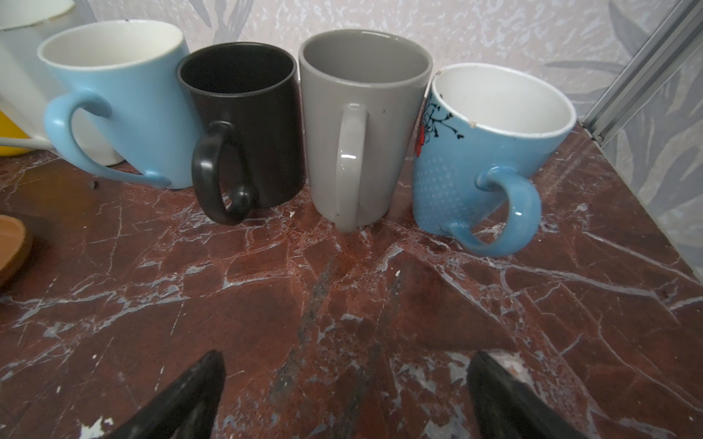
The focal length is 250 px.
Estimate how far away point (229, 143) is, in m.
0.16
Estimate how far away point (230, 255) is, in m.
0.19
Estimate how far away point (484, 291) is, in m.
0.19
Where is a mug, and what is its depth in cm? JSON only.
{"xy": [364, 70], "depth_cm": 18.1}
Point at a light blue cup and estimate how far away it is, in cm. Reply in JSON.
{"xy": [499, 119], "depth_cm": 18.1}
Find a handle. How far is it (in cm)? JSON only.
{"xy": [86, 99], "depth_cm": 14.5}
